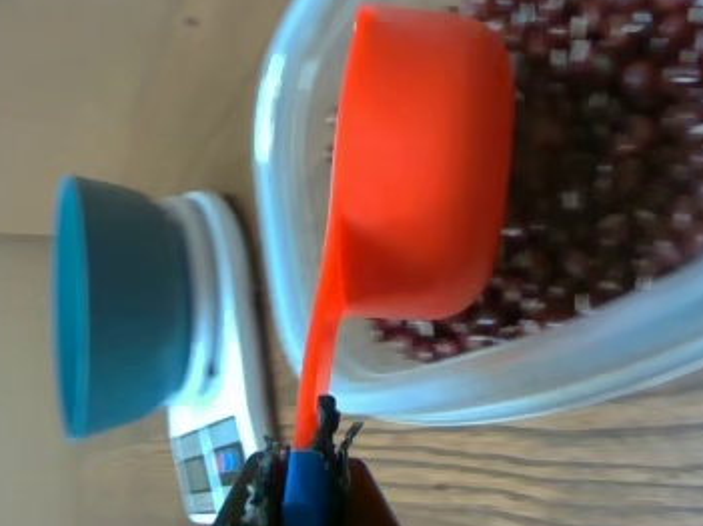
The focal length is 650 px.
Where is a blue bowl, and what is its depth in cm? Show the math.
Position in the image: (121, 271)
Opposite edges: (123, 188), (123, 422)
Span in the image = 422 − 188 = 234 px
Physical span ≈ 13.7 cm
Depth = focal length × physical span / span in the image = 650 × 13.7 / 234 = 38.1 cm
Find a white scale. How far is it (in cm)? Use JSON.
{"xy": [219, 411], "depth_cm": 40.0}
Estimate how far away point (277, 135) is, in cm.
20.1
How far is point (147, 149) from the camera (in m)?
0.676
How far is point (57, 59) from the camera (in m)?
0.648
